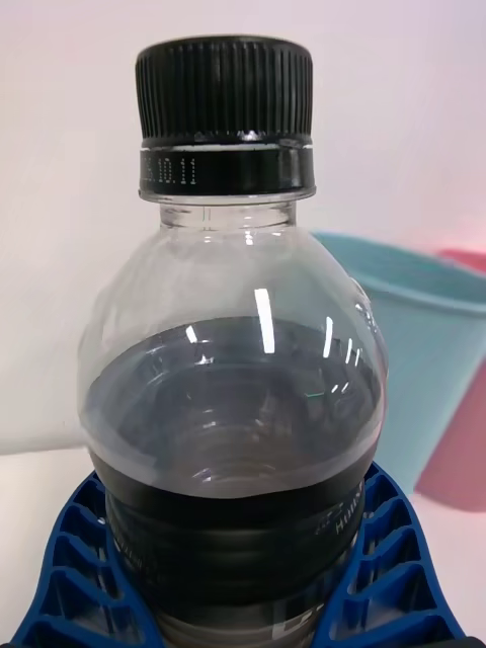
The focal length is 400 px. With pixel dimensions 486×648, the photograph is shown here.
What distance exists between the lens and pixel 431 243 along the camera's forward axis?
416 mm

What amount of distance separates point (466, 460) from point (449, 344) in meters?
0.19

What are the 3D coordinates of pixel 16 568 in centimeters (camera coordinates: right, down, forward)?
(-15.0, 16.2, 26.4)

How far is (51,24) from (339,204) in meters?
0.24

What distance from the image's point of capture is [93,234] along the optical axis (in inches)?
11.68

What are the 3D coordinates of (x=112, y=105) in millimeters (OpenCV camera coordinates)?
(-86, -147, 263)

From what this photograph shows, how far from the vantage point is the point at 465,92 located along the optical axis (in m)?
0.35

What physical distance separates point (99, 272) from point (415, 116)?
30.0cm

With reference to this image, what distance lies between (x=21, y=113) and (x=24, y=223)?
0.07 metres

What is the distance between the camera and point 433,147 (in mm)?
364

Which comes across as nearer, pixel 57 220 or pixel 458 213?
pixel 57 220

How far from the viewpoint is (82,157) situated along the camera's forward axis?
270 mm

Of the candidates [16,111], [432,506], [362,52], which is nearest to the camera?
[16,111]

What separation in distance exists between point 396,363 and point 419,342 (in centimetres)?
1.9

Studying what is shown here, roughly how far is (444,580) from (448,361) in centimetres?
20.6

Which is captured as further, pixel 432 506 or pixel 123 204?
pixel 432 506

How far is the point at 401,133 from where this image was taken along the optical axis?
0.35 metres

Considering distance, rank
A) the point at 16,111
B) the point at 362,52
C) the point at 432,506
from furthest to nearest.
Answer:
1. the point at 432,506
2. the point at 362,52
3. the point at 16,111

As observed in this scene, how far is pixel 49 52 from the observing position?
0.784 ft

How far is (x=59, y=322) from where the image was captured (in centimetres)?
31.7

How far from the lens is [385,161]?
353mm

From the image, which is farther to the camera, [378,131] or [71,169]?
[378,131]

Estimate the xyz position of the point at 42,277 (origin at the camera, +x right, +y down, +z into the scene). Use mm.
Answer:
(-150, -36, 298)
